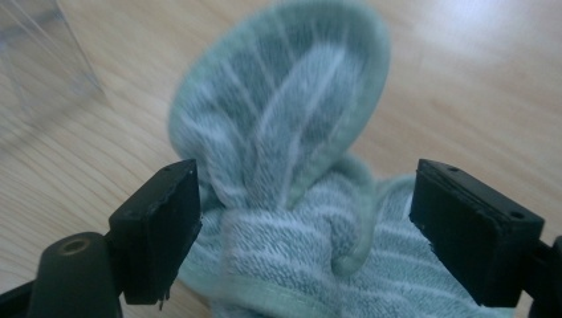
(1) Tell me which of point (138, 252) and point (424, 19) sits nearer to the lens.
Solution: point (138, 252)
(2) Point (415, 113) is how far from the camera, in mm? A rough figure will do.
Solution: 190mm
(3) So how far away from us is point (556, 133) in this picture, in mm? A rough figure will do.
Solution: 188mm
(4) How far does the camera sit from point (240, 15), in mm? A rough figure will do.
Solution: 213mm
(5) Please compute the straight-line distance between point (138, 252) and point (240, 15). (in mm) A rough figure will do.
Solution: 196mm
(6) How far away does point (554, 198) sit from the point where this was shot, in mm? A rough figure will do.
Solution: 173mm
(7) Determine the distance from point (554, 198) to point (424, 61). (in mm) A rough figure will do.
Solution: 117mm
